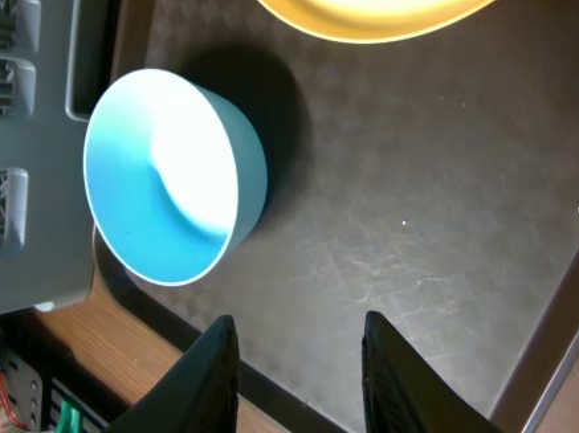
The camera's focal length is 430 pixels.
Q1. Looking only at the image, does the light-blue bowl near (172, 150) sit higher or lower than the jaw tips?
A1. higher

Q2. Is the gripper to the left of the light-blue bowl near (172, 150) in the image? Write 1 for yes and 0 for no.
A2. 0

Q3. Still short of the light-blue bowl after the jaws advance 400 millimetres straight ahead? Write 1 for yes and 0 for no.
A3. 0

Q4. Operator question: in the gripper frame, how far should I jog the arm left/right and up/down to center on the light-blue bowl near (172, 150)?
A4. left by 80 millimetres, down by 22 millimetres

